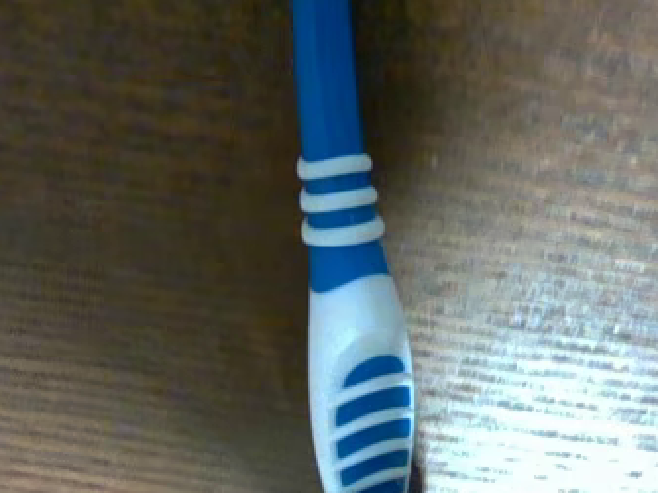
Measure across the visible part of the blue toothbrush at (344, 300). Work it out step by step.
True span ≈ 1.0 cm
Edges: (310, 303), (397, 298)
Apparent span = √((397 − 310)² + (303 − 298)²) = 87 px
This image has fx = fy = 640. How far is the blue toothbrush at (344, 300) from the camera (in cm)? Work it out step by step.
Depth = focal length × true span ÷ apparent span = 640 × 1.0 ÷ 87 = 7.4 cm
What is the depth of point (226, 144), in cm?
7.6
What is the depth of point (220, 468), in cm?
9.6
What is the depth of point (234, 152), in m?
0.08
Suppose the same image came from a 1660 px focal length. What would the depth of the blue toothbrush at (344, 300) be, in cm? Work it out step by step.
Depth = focal length × true span ÷ apparent span = 1660 × 1.0 ÷ 87 = 19.1 cm
